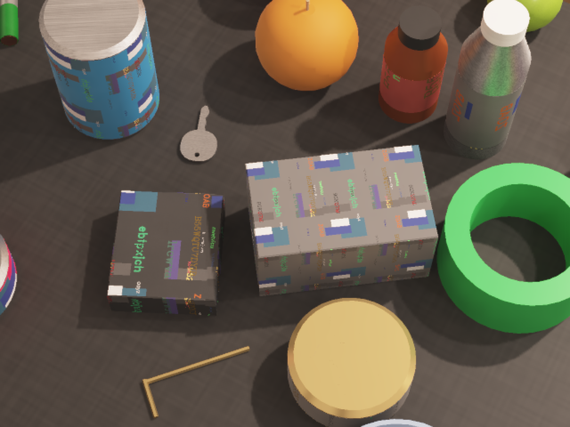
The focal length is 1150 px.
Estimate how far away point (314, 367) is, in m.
0.755
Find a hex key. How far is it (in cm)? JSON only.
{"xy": [183, 370], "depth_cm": 78.8}
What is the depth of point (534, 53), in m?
0.918
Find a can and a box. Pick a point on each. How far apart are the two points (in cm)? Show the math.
Can: at (101, 64), depth: about 79.1 cm
Box: at (166, 253), depth: about 80.4 cm
Offset across the image: about 13.7 cm
Depth offset = 80.4 - 79.1 = 1.3 cm
Total distance = sqrt(offset across the image^2 + depth offset^2) = sqrt(13.7^2 + 1.3^2) = 13.8 cm
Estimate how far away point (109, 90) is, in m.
0.819
